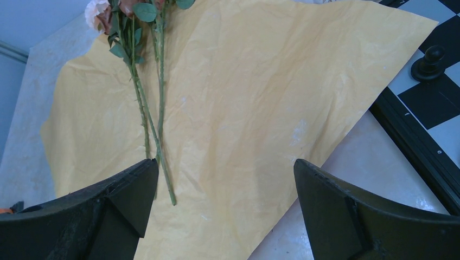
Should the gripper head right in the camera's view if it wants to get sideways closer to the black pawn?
Yes
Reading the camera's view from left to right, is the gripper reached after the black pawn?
No
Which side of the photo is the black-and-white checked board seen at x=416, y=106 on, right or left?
Right
